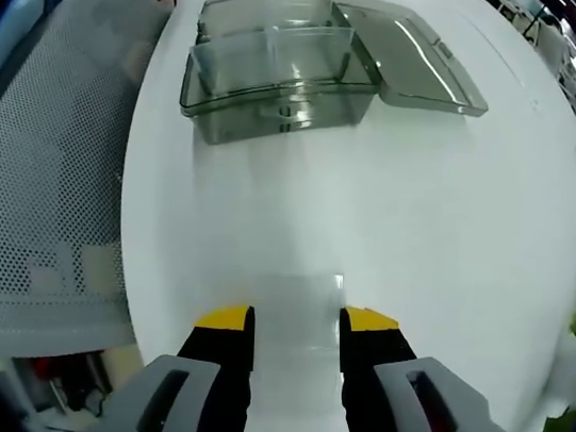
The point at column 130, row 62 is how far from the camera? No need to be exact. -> I'd estimate 18 centimetres.
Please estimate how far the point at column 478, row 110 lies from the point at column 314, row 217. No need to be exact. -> Just about 16 centimetres.
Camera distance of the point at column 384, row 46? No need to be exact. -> Roughly 14 centimetres from the viewpoint.
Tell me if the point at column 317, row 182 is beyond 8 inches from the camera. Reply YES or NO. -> NO
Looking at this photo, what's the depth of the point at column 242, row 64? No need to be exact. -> Roughly 13 centimetres from the viewpoint.
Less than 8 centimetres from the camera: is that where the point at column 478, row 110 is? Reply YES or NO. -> NO
